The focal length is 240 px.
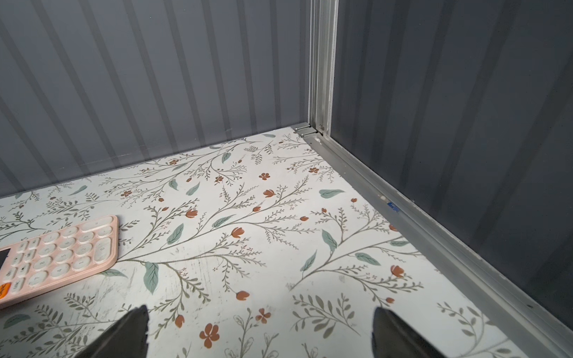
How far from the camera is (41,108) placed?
35.6cm

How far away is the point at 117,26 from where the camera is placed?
1.148 ft

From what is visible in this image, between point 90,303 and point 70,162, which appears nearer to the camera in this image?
point 90,303

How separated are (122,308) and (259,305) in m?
0.128

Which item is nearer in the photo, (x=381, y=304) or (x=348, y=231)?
(x=381, y=304)

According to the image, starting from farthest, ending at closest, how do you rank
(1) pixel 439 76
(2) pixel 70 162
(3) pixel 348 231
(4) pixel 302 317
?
(2) pixel 70 162
(1) pixel 439 76
(3) pixel 348 231
(4) pixel 302 317

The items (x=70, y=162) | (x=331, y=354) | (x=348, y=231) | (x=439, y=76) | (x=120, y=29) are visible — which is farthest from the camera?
(x=70, y=162)

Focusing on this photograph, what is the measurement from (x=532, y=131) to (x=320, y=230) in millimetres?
205

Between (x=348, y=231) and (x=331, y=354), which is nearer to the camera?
(x=331, y=354)

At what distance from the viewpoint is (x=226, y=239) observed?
26.6cm

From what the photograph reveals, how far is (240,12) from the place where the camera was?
1.341ft

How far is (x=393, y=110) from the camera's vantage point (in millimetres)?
375

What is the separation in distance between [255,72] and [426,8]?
27.9 cm

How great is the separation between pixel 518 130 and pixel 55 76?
1.969 feet

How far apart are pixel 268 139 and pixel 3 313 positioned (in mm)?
401

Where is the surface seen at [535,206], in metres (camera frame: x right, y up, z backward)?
(0.227, -0.024, -0.242)

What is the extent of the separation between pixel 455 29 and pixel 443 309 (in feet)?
0.855

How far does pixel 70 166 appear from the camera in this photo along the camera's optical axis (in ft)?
1.339

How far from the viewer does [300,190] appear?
0.331 m

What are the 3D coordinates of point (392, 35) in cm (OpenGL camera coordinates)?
(14.3, 18.3, -34.8)

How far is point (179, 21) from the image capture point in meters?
0.380

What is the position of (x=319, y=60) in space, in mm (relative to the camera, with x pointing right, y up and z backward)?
(63, 221, -492)

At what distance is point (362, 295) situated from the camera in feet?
0.700
